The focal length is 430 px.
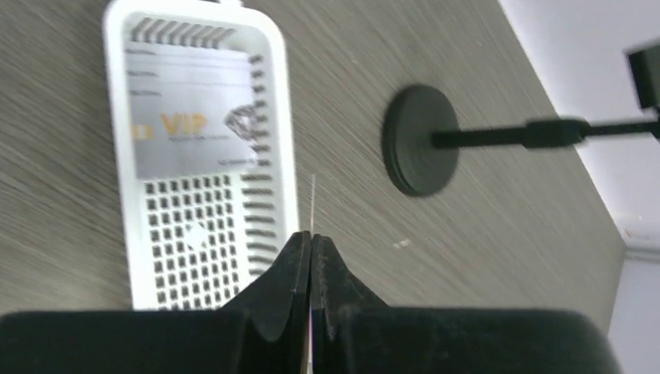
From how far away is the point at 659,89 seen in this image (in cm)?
26.7

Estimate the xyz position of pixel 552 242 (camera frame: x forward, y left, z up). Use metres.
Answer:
(0.664, -0.336, -0.084)

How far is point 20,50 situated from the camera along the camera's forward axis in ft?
0.701

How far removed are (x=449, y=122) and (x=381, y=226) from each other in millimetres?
129

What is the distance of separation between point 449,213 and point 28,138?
389 millimetres

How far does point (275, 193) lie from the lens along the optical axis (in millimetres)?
284

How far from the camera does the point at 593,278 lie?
2.591 feet

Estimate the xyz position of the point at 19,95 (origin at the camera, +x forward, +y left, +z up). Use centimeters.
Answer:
(21.4, 15.8, 4.7)

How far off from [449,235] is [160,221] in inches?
12.59

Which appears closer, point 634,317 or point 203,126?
point 203,126

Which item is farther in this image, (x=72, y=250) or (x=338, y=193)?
(x=338, y=193)

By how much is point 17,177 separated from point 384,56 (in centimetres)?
30.0

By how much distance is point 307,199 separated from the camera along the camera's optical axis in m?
0.343

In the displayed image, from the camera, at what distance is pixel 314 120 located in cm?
34.6

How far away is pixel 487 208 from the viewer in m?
0.530

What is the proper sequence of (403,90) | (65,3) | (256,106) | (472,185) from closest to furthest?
(65,3)
(256,106)
(403,90)
(472,185)

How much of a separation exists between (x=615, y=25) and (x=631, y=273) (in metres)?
0.625

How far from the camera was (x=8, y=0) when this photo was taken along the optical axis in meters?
0.210

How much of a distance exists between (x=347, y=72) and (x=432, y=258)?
0.214m

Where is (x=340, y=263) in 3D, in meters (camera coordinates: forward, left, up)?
(0.113, -0.003, -0.020)

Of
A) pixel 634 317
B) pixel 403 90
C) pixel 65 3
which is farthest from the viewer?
pixel 634 317

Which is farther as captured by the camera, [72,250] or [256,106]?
[256,106]

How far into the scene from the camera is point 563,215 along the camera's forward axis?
0.687 metres
